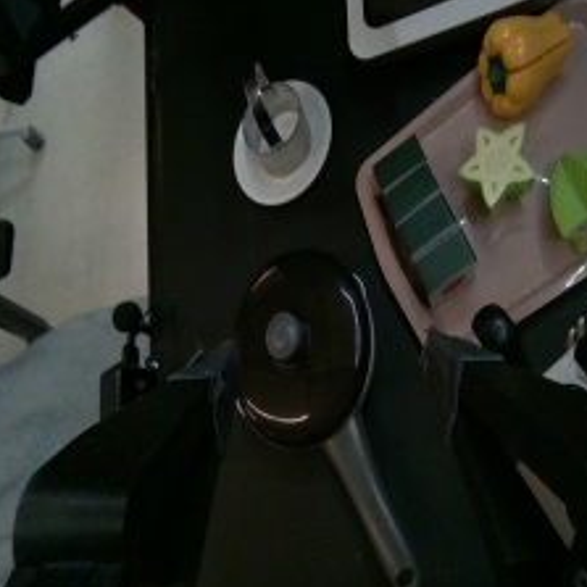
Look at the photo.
<question>How far off is the pot lid at <311, 343> from whoever took this picture?</question>
<answer>308 mm from the camera.</answer>
<question>Between the spot at pixel <556, 414> and the spot at pixel <538, 114>, what's closest to the camera?</question>
<answer>Should be the spot at pixel <556, 414>.</answer>
<question>What's the depth to the pink tray at <585, 117>?</question>
<answer>That's 312 mm.</answer>
